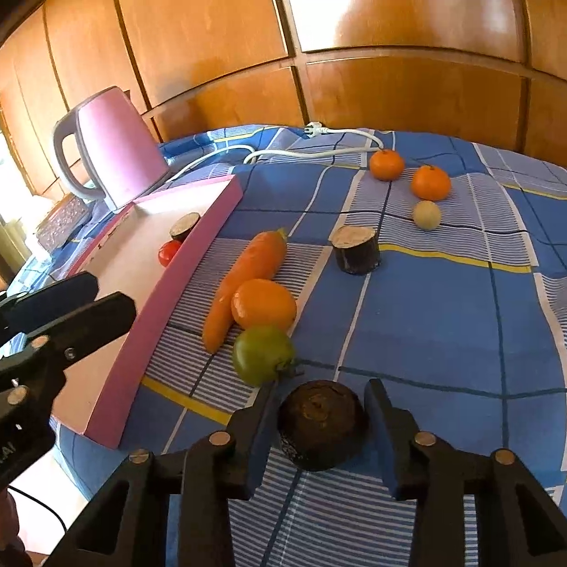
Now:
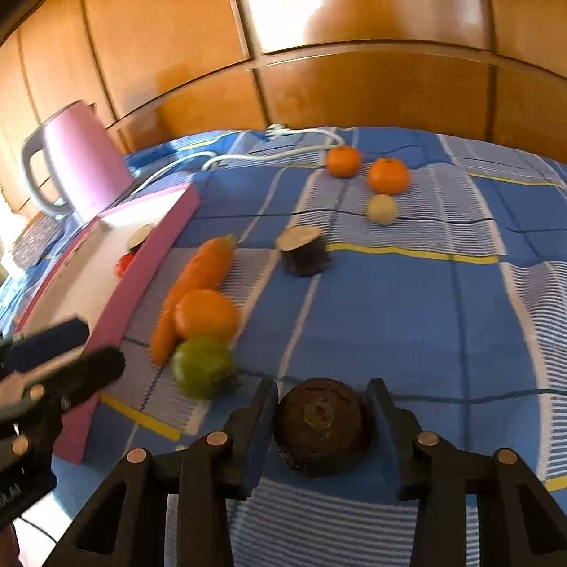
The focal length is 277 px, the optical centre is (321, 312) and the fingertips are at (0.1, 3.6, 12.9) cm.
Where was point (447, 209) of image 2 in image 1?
[485, 218]
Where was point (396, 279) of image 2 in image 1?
[442, 282]
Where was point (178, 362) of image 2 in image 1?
[239, 349]
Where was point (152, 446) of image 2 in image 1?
[198, 431]
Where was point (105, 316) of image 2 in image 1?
[152, 301]
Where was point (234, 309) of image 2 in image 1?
[292, 300]
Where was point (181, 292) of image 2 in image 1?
[237, 281]
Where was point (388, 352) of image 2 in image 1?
[435, 349]
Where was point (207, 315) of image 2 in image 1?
[266, 305]
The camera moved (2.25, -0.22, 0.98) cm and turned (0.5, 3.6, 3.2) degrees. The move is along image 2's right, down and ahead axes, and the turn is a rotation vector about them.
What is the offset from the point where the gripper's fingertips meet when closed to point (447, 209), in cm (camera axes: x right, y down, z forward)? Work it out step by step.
In image 1: (485, 218)
Lens distortion: too large to triangulate
Estimated depth ≈ 21.4 cm
Right of the camera ≈ 11.2 cm
Down from the camera ≈ -9.1 cm
From the fingertips = (right, down, depth) − fingertips = (11.2, -9.1, 21.4) − (0.1, 3.6, 12.9) = (11.1, -12.7, 8.5) cm
If I closed now, would that point be between the fingertips? no
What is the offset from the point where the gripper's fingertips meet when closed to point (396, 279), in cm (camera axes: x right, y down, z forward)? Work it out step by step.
In image 1: (442, 282)
Lens distortion: too large to triangulate
Estimated depth ≈ 17.2 cm
Right of the camera ≈ 4.8 cm
Down from the camera ≈ -2.1 cm
From the fingertips = (right, down, depth) − fingertips = (4.8, -2.1, 17.2) − (0.1, 3.6, 12.9) = (4.7, -5.7, 4.3) cm
If I closed now, would that point be between the fingertips? no
